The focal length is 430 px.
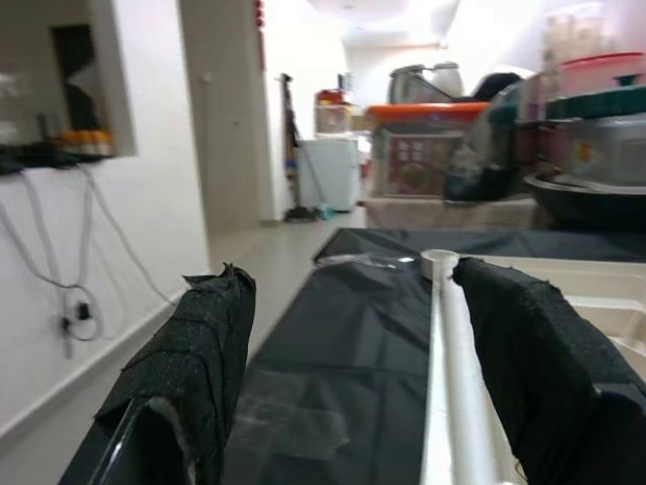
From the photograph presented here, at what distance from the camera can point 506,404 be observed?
8.0 centimetres

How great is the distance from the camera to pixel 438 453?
0.931ft

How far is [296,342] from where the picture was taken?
479 millimetres

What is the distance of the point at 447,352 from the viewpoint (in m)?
0.401

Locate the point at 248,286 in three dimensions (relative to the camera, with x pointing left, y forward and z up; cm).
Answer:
(1.7, 10.1, -1.0)

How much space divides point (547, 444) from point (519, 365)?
0.52 inches

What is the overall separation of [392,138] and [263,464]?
1.091 metres

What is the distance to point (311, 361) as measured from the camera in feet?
1.450

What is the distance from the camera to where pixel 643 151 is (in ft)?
2.609

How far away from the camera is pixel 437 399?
13.21 inches

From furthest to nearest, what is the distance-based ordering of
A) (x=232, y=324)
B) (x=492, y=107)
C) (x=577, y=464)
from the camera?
1. (x=492, y=107)
2. (x=232, y=324)
3. (x=577, y=464)

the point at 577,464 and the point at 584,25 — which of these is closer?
the point at 577,464

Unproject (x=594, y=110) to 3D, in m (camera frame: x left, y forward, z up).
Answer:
(-0.569, 0.871, 0.277)

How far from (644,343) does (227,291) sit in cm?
47.1

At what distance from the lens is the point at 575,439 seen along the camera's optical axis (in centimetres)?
6.2

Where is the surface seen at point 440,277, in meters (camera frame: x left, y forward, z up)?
(-0.160, 0.572, -0.048)

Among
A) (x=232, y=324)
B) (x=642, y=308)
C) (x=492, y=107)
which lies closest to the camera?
(x=232, y=324)

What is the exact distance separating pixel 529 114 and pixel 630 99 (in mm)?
399

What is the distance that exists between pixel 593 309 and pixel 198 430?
471 millimetres

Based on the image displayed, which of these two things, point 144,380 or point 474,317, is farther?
point 474,317

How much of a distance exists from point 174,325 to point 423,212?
123.2 cm

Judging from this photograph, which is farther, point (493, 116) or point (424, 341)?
point (493, 116)

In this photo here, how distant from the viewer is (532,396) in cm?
7.1
